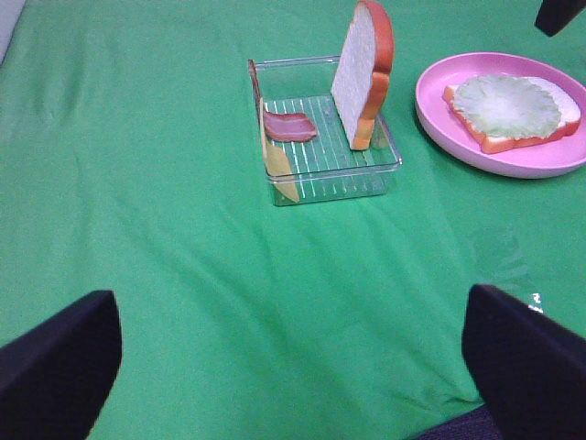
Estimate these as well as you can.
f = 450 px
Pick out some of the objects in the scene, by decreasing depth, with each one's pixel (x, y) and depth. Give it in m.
- lettuce slice: [493, 105]; 0.519 m
- bread slice: [569, 122]; 0.509 m
- pink plate: [567, 154]; 0.503 m
- tan food slice: [276, 162]; 0.493 m
- bread slice: [360, 86]; 0.472 m

